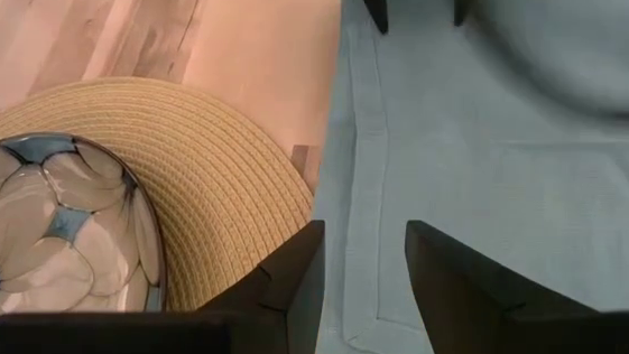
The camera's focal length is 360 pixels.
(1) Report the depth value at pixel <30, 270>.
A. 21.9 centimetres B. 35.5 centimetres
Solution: A
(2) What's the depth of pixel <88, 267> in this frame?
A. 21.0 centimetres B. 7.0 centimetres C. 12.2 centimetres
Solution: A
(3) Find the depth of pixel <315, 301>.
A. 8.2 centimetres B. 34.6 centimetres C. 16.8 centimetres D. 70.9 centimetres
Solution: A
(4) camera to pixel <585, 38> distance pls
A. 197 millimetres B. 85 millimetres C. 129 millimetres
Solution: A
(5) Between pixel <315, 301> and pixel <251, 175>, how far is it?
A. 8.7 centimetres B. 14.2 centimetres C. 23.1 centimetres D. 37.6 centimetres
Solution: B
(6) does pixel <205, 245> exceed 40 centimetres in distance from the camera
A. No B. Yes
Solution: A
